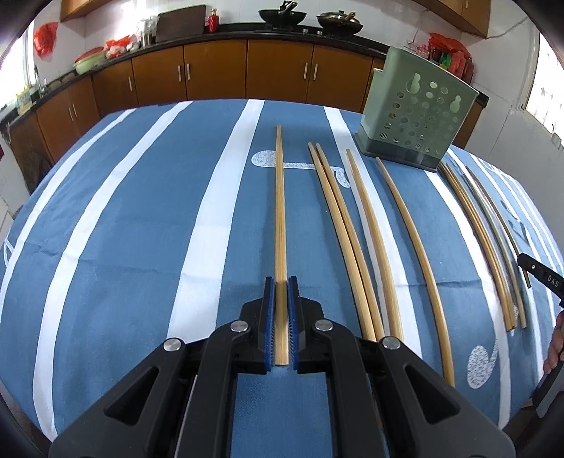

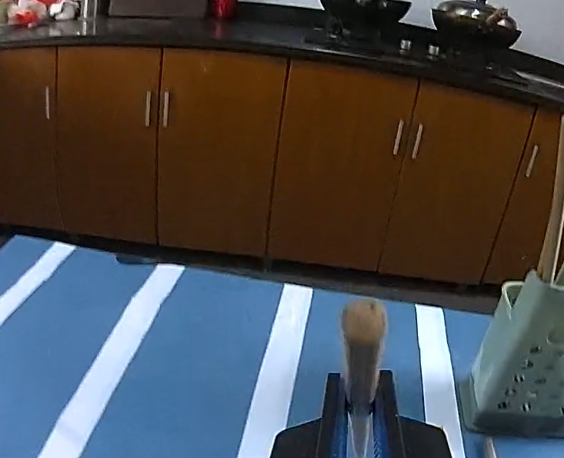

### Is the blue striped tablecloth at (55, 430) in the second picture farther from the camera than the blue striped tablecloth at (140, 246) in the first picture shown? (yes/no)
Yes

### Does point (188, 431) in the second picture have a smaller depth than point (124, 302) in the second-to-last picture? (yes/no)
No

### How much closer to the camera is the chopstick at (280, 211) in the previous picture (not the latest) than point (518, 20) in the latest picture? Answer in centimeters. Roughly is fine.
146 cm

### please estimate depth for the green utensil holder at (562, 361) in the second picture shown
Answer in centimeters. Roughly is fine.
27 cm

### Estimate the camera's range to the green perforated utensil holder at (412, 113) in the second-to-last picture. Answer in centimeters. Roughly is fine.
19 cm

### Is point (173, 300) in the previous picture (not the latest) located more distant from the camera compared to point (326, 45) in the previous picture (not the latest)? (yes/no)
No

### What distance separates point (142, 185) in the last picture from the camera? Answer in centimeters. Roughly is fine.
151 cm

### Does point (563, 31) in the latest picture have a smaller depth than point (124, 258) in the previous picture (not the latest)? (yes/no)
No

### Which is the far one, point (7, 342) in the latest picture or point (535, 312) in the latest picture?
Point (7, 342) in the latest picture

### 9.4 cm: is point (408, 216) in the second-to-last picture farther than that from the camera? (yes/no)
Yes

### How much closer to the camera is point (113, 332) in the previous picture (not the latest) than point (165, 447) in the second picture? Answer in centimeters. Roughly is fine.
19 cm

